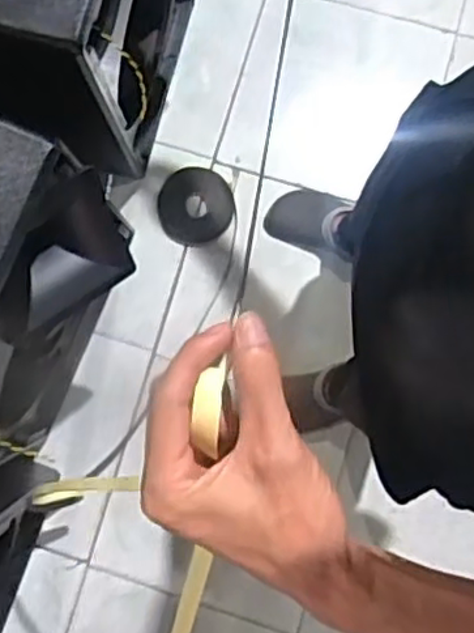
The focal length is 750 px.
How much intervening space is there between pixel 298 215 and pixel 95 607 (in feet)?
2.625

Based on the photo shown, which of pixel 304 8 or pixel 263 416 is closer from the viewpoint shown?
pixel 263 416

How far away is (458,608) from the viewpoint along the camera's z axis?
1.225ft

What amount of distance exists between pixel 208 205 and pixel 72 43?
0.683 metres

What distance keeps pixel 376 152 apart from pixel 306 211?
20.9 cm

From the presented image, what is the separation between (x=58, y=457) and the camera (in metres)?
1.418

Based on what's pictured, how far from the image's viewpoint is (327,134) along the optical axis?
1498mm

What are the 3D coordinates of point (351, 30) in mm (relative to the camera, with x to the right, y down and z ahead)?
(233, -580, 1475)

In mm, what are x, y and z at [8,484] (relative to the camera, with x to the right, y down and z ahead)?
(-323, 230, 1087)

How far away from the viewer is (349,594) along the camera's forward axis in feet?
1.131

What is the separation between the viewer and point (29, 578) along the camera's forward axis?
1.397 metres

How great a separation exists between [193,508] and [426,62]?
137.5cm

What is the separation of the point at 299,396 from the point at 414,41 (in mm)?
746

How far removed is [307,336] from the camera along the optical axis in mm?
1457

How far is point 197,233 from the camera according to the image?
1.437 meters

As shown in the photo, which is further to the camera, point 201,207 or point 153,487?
point 201,207

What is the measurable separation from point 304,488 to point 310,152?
1242 mm

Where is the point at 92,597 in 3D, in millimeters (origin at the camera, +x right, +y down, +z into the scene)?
(-261, 488, 1412)

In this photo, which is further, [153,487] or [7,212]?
[7,212]

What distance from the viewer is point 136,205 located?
142.4 cm

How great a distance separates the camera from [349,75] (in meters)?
1.493

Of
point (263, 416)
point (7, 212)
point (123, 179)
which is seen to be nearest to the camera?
point (263, 416)

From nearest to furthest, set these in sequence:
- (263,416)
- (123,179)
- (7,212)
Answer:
(263,416) < (7,212) < (123,179)
